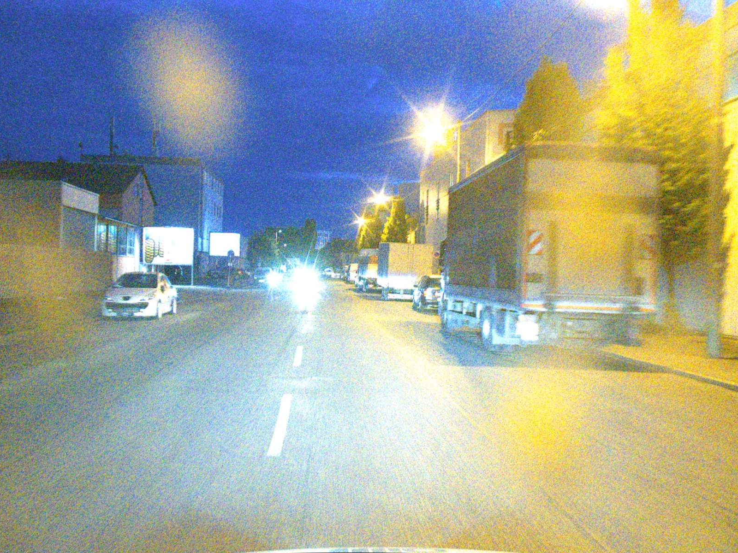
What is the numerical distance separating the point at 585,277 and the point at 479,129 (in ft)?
122

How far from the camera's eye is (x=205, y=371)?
36.8ft

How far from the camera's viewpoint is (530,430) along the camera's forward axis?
7339 millimetres

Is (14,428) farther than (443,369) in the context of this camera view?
No

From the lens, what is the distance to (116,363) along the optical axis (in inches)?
478

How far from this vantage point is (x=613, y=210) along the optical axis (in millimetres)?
13710

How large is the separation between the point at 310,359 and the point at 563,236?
16.6ft

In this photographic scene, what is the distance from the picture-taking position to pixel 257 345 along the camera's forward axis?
15374 mm

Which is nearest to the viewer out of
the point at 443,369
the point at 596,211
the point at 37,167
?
the point at 443,369

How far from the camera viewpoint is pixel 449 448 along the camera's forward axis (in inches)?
254

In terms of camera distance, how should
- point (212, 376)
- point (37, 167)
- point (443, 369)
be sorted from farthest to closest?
1. point (37, 167)
2. point (443, 369)
3. point (212, 376)

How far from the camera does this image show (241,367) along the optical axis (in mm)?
11692

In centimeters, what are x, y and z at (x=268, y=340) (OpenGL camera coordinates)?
(-225, -136, -1652)

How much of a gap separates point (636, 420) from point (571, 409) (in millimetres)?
832

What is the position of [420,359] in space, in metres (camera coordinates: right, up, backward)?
(0.93, -1.43, -13.50)

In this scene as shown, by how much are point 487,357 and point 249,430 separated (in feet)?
25.6

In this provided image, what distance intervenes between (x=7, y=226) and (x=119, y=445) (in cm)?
3819

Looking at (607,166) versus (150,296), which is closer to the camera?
(607,166)

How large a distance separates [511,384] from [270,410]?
398cm

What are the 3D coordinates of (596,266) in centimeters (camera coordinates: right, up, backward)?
(413, 17, -1365)

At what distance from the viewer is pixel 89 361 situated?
494 inches

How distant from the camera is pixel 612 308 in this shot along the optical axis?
13.7 meters

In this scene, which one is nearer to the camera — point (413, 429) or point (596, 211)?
point (413, 429)
